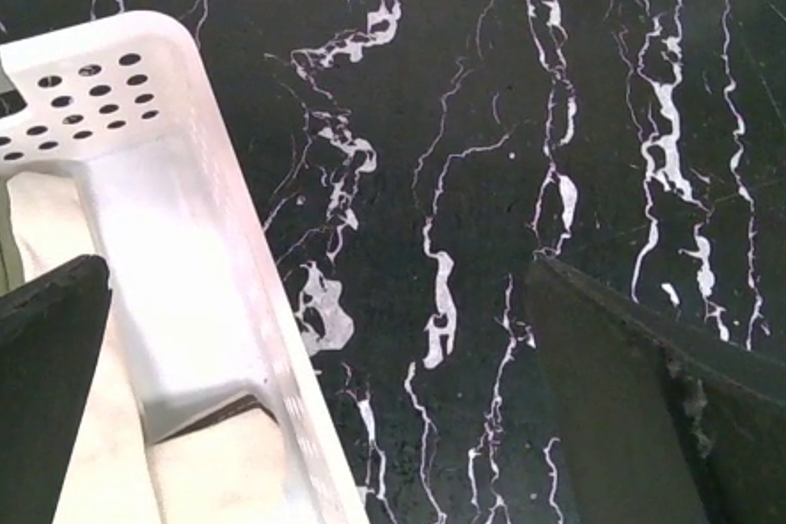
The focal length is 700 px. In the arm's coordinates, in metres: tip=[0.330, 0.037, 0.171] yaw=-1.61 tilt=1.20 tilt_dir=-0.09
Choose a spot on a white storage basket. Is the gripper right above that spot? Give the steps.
White storage basket: pixel (123, 114)
Spot straight below the gripper: (288, 326)
Gap right in the picture: about -0.067 m
Gap up in the picture: about 0.090 m
Picture right, in the arm's axes = (cos(yaw), sin(yaw)) = (cos(-1.61), sin(-1.61)) = (-0.039, -0.999)
Picture up, in the arm's axes = (-sin(yaw), cos(yaw)) = (0.999, -0.039)
Move = gap right * picture right + gap up * picture up = -0.067 * (-0.039, -0.999) + 0.090 * (0.999, -0.039) = (0.093, 0.063) m
Goal = tip + move = (0.330, 0.037) + (0.093, 0.063) = (0.423, 0.100) m
Distance to move = sqrt(0.093^2 + 0.063^2) = 0.112 m
Lined up (within 0.02 m)? 0.112 >= 0.02, so no
